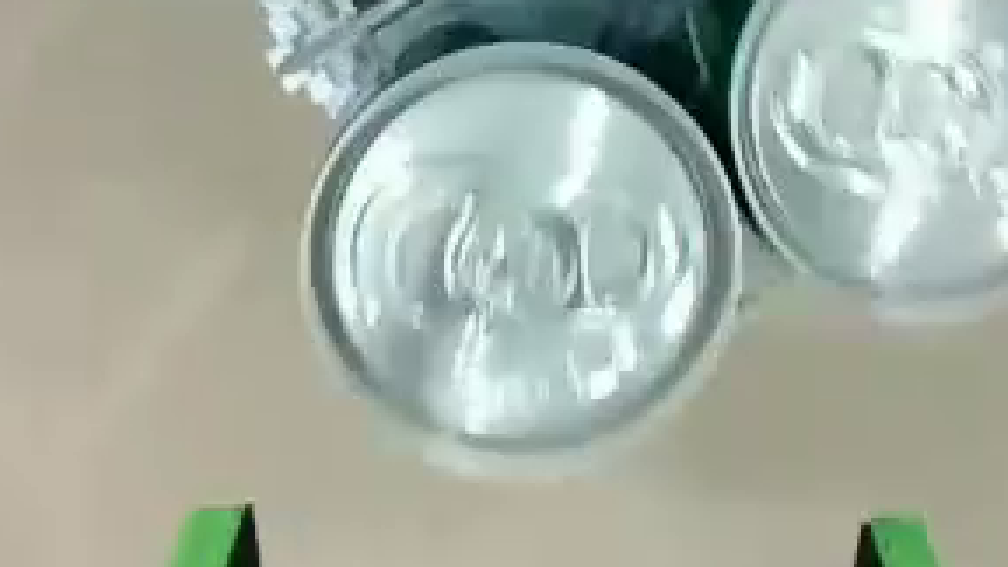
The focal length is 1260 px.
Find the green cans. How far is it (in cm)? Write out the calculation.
Pixel: (526, 246)
Edge pixels: (372, 99), (667, 394)
Apparent size = sqrt((667 - 372)**2 + (394 - 99)**2) = 417 px
Real size ~ 5.1 cm
Depth = focal length * real size / apparent size = 1260 * 5.1 / 417 = 15.4 cm
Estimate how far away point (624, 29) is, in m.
0.279
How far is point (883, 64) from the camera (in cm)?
14.6
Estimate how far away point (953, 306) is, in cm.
15.4
